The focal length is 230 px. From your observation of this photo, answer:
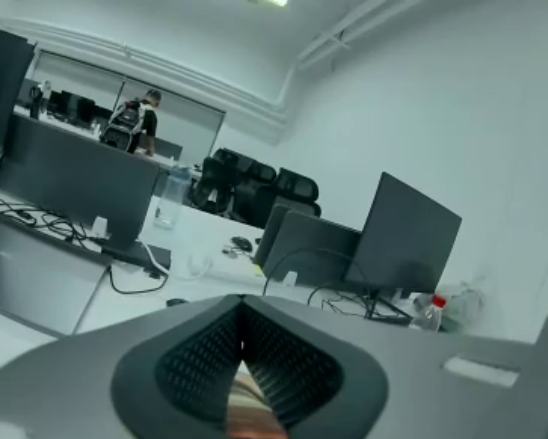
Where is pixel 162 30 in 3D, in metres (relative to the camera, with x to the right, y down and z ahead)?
(-1.575, -2.751, 2.369)

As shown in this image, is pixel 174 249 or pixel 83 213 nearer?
pixel 83 213

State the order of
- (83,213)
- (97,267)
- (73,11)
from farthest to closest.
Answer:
(73,11), (83,213), (97,267)

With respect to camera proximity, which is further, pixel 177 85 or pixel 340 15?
pixel 177 85

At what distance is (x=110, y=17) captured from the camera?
201.9cm

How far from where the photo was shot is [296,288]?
0.781m

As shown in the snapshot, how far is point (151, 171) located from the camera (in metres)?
0.534

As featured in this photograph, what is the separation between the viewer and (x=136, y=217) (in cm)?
55.9

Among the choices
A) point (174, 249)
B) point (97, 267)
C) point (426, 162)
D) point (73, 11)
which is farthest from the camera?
point (73, 11)

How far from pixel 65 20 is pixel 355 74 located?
438.6 cm

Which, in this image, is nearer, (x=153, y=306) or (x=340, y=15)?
(x=153, y=306)

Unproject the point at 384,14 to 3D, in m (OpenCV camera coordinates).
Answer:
(1.064, -1.748, 1.466)

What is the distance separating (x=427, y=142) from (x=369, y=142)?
1.971ft

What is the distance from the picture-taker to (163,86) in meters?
2.903

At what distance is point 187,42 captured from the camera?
2556 mm

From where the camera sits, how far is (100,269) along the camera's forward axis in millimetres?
397

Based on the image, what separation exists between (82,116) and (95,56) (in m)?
1.001

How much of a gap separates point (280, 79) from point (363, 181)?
233.8cm

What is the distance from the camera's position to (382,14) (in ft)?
4.853

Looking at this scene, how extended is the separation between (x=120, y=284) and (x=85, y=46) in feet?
13.154

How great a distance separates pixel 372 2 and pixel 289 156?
2.240 metres

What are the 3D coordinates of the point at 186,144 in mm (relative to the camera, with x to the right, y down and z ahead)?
(-1402, -1206, 3337)

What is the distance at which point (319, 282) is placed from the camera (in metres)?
0.836
